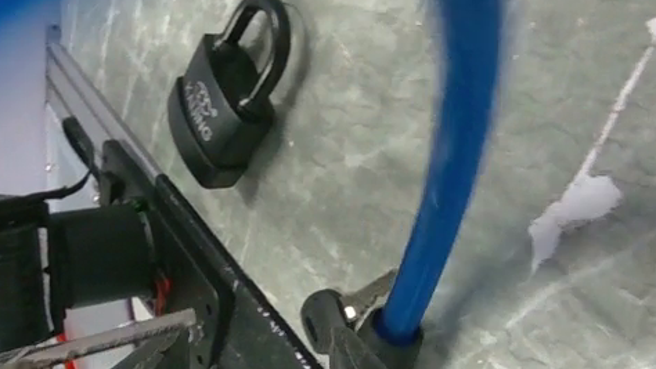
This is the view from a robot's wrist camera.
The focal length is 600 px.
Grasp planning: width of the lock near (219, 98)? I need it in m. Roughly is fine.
About 0.05m across.
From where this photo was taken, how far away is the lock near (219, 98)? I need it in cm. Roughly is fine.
That's 26cm.
